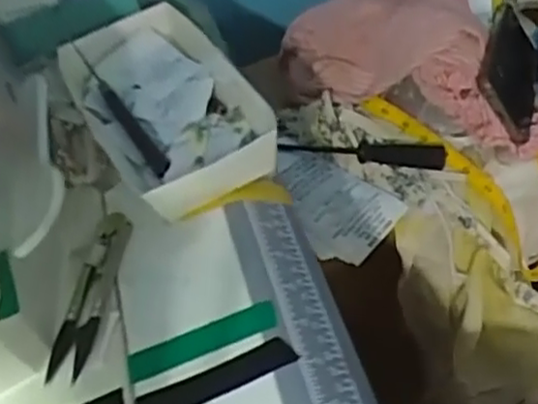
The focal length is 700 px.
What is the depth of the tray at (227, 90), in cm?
45.1
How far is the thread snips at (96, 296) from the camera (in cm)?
37.7
